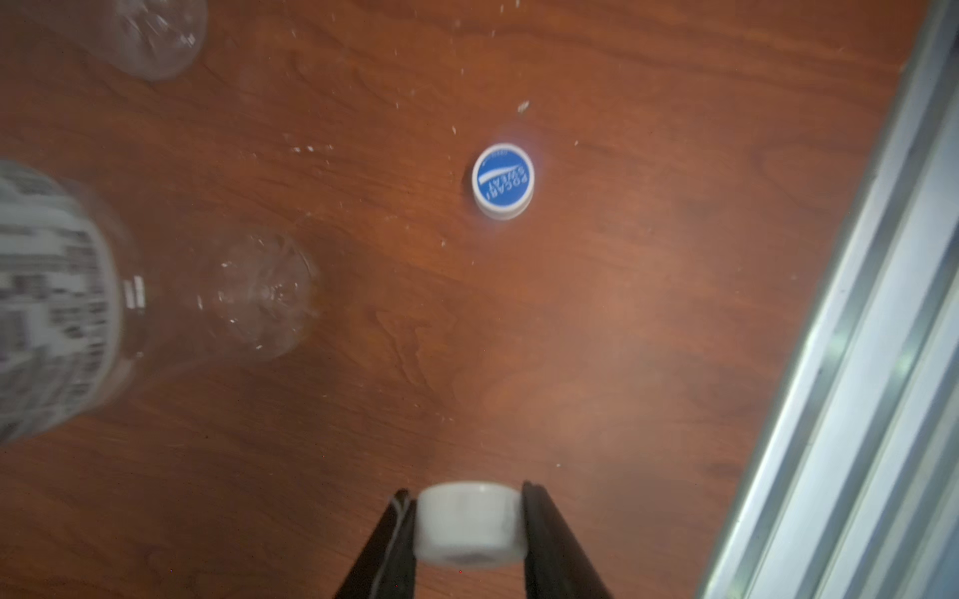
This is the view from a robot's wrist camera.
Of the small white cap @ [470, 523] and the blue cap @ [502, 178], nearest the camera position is the small white cap.
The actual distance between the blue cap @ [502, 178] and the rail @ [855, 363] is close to 8 inches.
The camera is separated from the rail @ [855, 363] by 6 inches.
